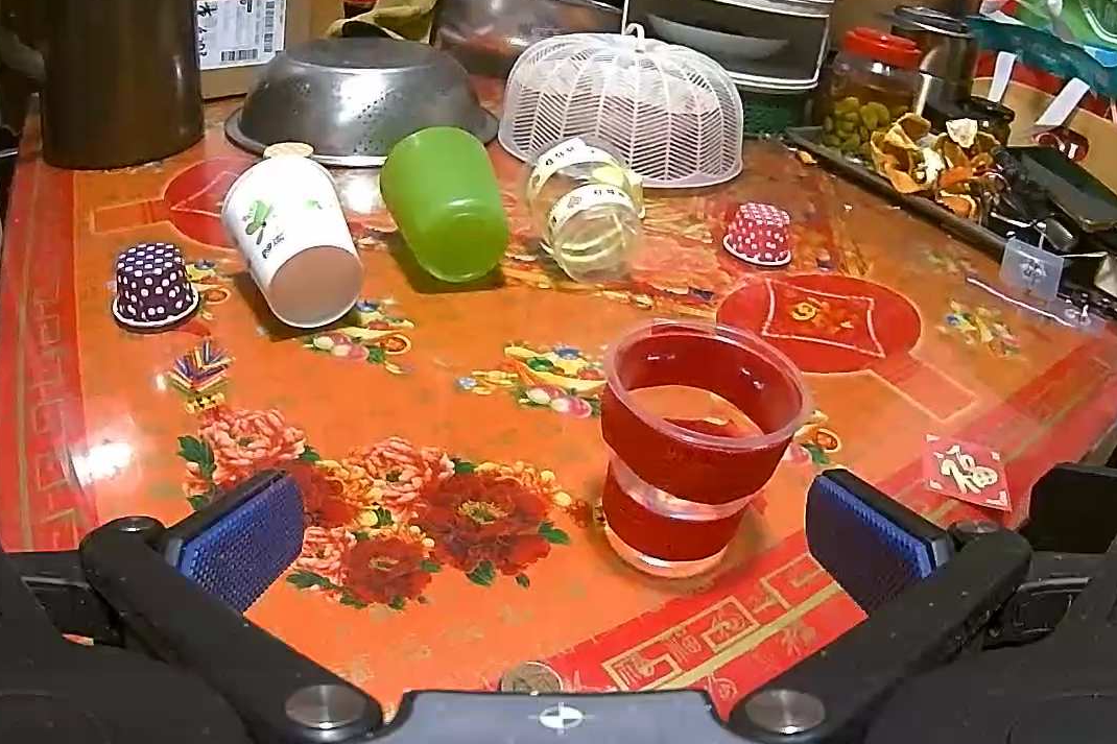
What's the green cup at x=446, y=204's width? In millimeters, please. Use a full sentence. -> The real width of the green cup at x=446, y=204 is roughly 63 millimeters.
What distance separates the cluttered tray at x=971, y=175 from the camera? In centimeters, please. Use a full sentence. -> The cluttered tray at x=971, y=175 has a depth from the camera of 63.8 centimeters.
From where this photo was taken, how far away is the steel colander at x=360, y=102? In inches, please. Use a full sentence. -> From the viewpoint of this photo, the steel colander at x=360, y=102 is 24.3 inches away.
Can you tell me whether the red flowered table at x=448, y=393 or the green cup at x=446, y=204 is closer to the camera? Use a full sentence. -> Between the green cup at x=446, y=204 and the red flowered table at x=448, y=393, the nearer to the camera turns out to be the red flowered table.
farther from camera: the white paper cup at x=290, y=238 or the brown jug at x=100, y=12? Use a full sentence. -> Out of the white paper cup at x=290, y=238 and the brown jug at x=100, y=12, the one further from the camera is the brown jug.
